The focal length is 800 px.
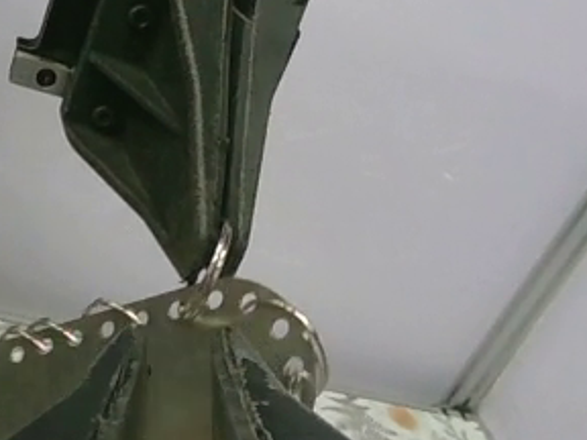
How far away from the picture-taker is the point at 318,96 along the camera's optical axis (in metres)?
0.842

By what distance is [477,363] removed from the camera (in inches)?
42.67

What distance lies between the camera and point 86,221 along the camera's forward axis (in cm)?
84.7

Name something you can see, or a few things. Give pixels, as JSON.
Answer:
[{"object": "small silvery metal ring", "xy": [219, 247]}]

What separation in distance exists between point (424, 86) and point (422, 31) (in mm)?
60

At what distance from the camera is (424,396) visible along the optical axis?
110.7cm

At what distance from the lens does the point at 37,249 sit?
0.848 meters

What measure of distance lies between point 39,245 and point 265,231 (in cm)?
25.3

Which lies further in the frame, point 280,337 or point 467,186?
point 467,186

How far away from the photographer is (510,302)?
105.3cm

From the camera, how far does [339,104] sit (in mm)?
852

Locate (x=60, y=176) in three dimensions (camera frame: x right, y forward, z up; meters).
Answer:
(-0.244, 0.812, 0.046)

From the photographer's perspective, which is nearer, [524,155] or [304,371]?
[304,371]

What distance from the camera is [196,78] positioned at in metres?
0.189

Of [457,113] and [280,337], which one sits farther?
[457,113]

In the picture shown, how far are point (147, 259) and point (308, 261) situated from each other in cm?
18.9

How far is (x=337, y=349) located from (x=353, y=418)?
0.115 metres

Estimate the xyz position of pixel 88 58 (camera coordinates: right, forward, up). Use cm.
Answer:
(-5.7, 21.6, 4.5)
